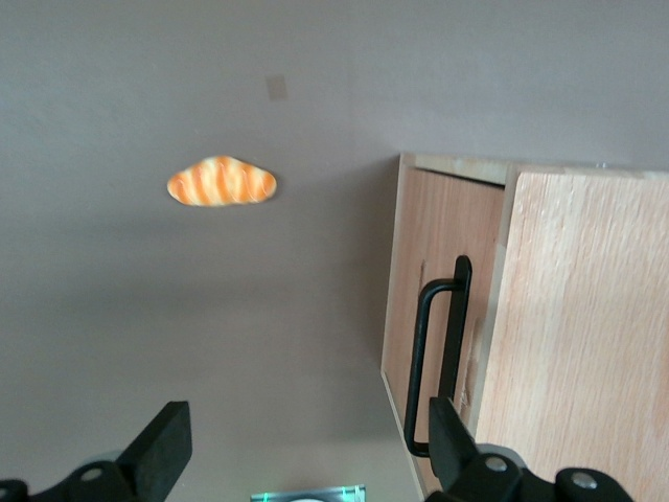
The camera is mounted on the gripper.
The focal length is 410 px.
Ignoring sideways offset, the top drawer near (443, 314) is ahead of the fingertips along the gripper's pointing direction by 21.3 centimetres.
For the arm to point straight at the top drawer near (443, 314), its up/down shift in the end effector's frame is 3.7 centimetres down.
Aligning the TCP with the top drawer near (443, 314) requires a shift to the right.
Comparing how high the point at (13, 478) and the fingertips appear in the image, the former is lower.
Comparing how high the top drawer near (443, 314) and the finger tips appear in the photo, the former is higher.
